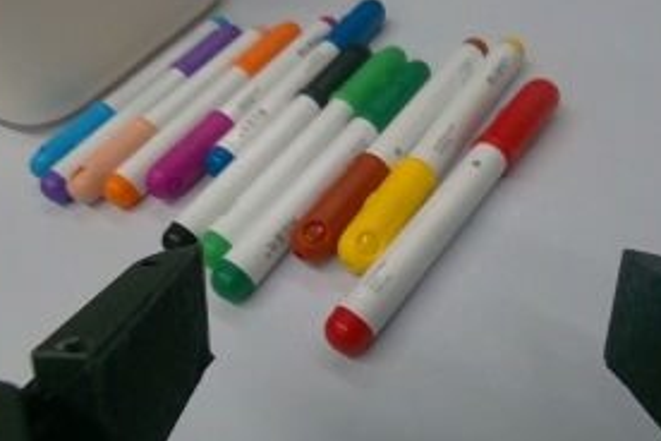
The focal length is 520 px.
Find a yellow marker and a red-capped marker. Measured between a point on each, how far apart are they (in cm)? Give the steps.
Yellow marker: at (408, 188), depth ≈ 18.5 cm
Red-capped marker: at (358, 319), depth ≈ 15.6 cm
Difference across the image ≈ 4.6 cm
Depth difference = 18.5 − 15.6 = 2.9 cm
Distance = √(difference across the image² + depth difference²) = √(4.6² + 2.9²) = 5.4 cm
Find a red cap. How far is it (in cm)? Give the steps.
Pixel: (513, 130)
Edge pixels: (504, 105), (537, 133)
Span in pixels = √((537 − 504)² + (133 − 105)²) = 43 px
True span ≈ 1.7 cm
Distance from the camera = focal length × true span ÷ span in pixels = 520 × 1.7 ÷ 43 = 20.6 cm
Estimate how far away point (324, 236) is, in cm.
18.1
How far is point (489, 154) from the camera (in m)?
0.19
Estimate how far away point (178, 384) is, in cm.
8.5
